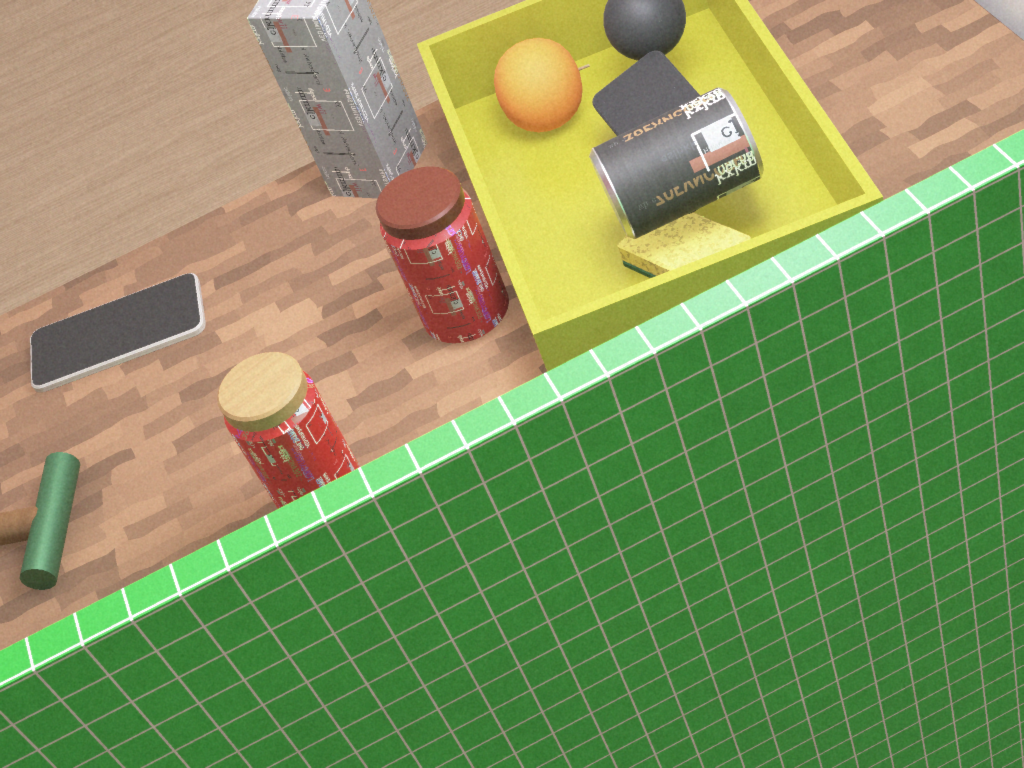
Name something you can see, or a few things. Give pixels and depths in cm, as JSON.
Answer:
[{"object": "can", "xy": [677, 162], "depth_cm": 116.7}, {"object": "hammer", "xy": [44, 522], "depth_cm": 121.6}]

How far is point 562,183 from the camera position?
134.2cm

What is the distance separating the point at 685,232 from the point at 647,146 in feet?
0.289

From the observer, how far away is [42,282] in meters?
2.762

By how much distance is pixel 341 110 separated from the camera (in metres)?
1.324

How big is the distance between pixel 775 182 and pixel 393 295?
0.315 m

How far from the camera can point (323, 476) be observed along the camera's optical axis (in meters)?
1.118

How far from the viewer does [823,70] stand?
1350mm

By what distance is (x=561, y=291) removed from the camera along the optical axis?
4.136 feet

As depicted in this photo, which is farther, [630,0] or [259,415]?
[630,0]

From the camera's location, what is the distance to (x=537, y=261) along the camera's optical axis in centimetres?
129.0

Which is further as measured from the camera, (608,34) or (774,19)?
(774,19)

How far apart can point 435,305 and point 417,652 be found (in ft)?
1.459

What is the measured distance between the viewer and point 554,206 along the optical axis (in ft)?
4.352

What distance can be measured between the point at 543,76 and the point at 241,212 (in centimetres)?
30.0

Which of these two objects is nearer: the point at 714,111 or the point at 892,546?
the point at 892,546

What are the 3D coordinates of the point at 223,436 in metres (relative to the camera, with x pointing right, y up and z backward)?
(-0.222, -0.040, -1.262)

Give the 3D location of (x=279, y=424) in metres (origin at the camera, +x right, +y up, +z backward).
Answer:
(-0.153, -0.027, -1.077)
